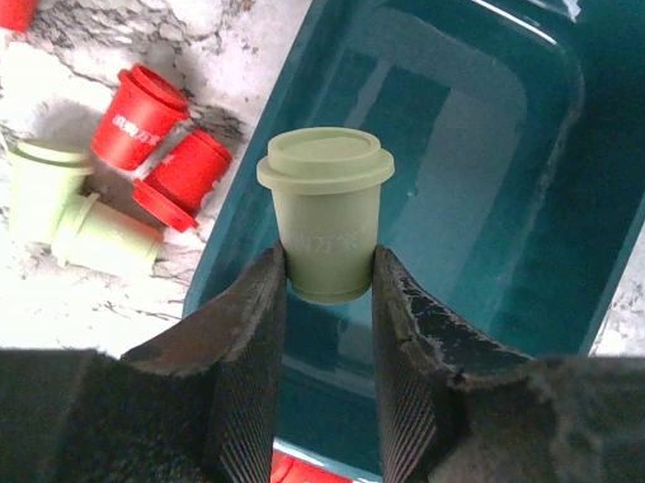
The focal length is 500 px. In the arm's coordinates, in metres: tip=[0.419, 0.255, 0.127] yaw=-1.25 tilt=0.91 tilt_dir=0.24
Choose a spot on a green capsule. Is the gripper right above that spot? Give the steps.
Green capsule: at (326, 212)
Spot straight below the gripper: (317, 262)
Error right in the picture: about 0.001 m
Error up in the picture: about 0.015 m
Picture right, in the arm's axes = (cos(yaw), sin(yaw)) = (cos(-1.25), sin(-1.25)) = (0.315, -0.949)
Picture up, in the arm's axes = (-sin(yaw), cos(yaw)) = (0.949, 0.315)
Move = error right * picture right + error up * picture up = 0.001 * (0.315, -0.949) + 0.015 * (0.949, 0.315) = (0.015, 0.004) m
New position = tip + move = (0.419, 0.255) + (0.015, 0.004) = (0.434, 0.259) m
Length of the move = sqrt(0.015^2 + 0.004^2) = 0.016 m
Lined up (within 0.02 m)? 0.016 < 0.02, so yes
